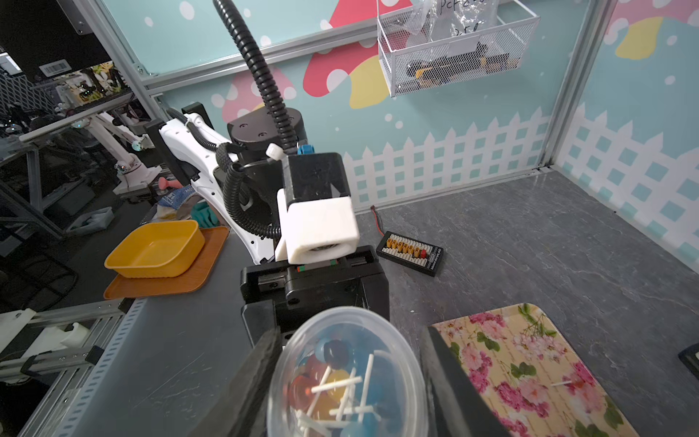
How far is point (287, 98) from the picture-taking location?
60.3cm

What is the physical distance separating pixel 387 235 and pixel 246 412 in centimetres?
58.4

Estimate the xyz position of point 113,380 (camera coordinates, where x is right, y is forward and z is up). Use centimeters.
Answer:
(-47.8, 50.7, -32.8)

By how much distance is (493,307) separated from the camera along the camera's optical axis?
18.29 inches

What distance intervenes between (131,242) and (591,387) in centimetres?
108.8

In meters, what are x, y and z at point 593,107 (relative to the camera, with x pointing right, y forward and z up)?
(0.618, 0.604, 0.241)

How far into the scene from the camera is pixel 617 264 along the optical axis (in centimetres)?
47.4

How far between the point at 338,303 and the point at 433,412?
0.391 feet

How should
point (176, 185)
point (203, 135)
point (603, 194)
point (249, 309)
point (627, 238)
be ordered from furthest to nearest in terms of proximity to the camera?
point (176, 185)
point (603, 194)
point (627, 238)
point (203, 135)
point (249, 309)

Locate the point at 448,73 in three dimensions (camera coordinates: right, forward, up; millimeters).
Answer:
(198, 461, 243)

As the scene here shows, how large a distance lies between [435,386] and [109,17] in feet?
2.494

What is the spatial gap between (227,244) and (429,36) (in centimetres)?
71.6

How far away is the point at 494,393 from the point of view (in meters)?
0.371

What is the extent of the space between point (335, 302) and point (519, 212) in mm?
630

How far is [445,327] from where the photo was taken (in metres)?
0.447

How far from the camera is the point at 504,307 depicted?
1.511 ft

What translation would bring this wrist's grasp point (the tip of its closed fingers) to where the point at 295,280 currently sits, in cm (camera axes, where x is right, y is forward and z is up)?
(-3.3, 6.8, 0.8)

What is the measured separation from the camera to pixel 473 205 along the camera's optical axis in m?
0.662

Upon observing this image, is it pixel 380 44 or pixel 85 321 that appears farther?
pixel 85 321

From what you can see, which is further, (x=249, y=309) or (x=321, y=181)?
(x=249, y=309)

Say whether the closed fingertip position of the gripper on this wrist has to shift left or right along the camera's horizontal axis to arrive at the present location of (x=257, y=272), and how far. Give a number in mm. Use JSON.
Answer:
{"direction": "left", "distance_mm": 60}

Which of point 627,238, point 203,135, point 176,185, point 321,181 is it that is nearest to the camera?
point 321,181

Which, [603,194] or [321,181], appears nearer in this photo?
[321,181]

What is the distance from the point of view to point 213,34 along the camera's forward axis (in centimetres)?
51.8

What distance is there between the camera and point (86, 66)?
1.901ft

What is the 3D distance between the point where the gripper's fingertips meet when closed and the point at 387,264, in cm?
50.1

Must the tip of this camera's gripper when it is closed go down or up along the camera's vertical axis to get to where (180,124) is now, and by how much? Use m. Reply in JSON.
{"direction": "up", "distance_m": 0.175}
